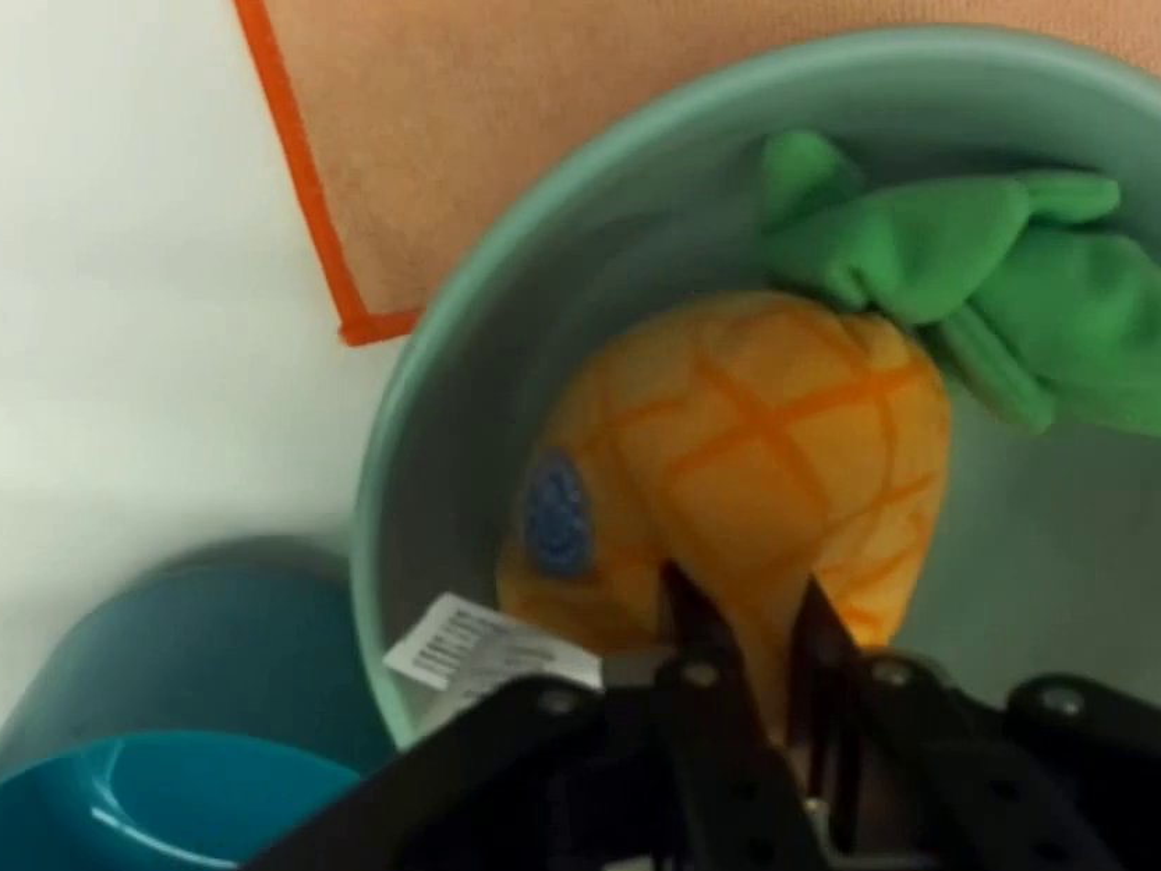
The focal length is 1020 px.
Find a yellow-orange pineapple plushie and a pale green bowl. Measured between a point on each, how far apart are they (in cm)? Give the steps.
Yellow-orange pineapple plushie: pixel (739, 457), depth ≈ 15.6 cm
Pale green bowl: pixel (1129, 552), depth ≈ 21.9 cm
Gap in the image plane ≈ 9.7 cm
Depth gap = 21.9 - 15.6 = 6.3 cm
Straight-line distance = √(gap in the image plane² + depth gap²) = √(9.7² + 6.3²) = 11.6 cm
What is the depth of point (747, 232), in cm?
20.7
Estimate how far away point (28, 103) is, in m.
0.209
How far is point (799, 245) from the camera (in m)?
0.172
